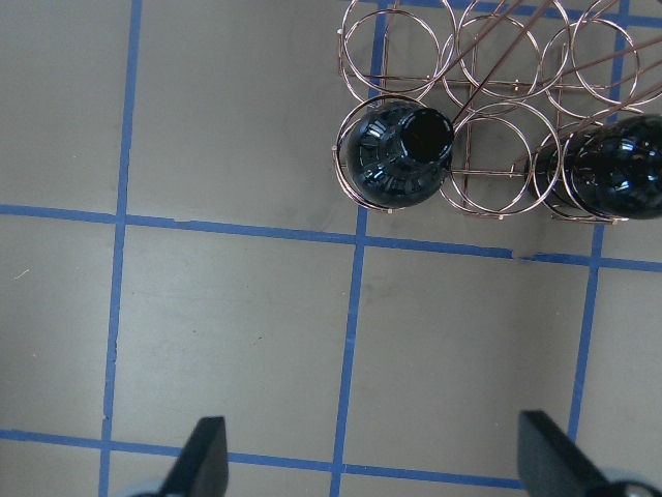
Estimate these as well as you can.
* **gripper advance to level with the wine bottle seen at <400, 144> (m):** 0.08
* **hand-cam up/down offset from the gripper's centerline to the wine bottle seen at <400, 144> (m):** up by 0.10
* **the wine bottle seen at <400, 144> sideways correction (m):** right by 0.02
